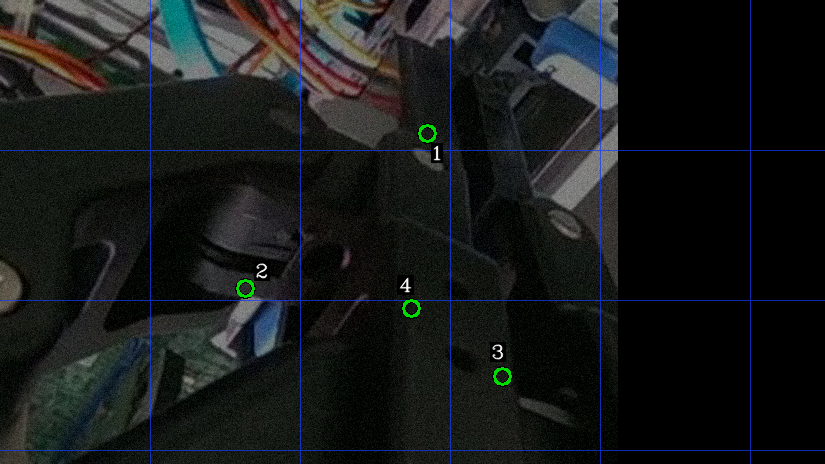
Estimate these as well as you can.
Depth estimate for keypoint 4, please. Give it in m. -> approximately 0.085 meters
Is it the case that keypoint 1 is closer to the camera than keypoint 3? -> no
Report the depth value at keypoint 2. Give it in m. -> approximately 0.112 meters
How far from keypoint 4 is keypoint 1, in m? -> approximately 0.049 meters
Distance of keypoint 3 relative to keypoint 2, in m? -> approximately 0.039 meters
